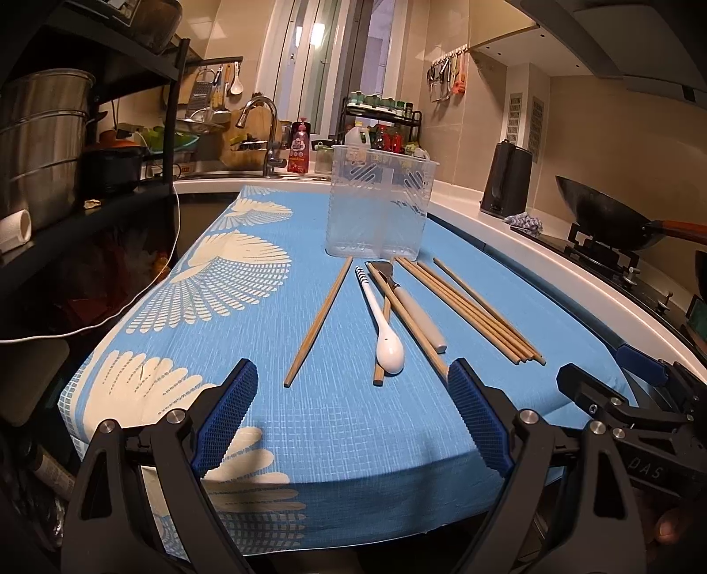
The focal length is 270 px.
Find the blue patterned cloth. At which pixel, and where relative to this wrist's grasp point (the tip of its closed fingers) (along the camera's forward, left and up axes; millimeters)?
(344, 423), offset (12, 5, -43)

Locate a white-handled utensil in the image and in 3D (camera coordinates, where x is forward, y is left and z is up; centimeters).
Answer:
(420, 318), at (23.2, -5.8, -2.7)

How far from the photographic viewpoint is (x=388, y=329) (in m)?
0.208

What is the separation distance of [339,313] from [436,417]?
132mm

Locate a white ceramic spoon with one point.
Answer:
[386, 340]

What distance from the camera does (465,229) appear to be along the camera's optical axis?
0.595 metres

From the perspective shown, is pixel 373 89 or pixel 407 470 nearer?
pixel 407 470

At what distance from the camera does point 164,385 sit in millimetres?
135

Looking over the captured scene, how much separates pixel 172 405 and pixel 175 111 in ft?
2.807

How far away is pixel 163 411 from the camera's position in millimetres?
118

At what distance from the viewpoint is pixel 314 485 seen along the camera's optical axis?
111mm

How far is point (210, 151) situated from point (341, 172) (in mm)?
1163

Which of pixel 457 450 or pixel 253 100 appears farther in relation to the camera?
pixel 253 100

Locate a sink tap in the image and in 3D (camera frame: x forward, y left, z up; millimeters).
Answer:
[275,132], at (1061, 360, 707)

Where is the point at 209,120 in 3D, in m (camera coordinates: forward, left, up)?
(1.001, 0.704, 0.812)

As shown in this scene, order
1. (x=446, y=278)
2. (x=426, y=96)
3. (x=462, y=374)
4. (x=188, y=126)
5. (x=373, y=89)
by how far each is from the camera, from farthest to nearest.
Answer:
1. (x=373, y=89)
2. (x=426, y=96)
3. (x=188, y=126)
4. (x=446, y=278)
5. (x=462, y=374)

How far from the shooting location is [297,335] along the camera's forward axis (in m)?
0.212

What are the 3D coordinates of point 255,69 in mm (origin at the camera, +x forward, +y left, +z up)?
(983, 502, 1107)

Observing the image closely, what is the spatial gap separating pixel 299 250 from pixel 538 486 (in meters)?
0.373

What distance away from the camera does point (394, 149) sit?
3.946ft

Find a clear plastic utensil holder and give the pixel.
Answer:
(379,203)

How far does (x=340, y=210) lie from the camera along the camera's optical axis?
35.5 cm
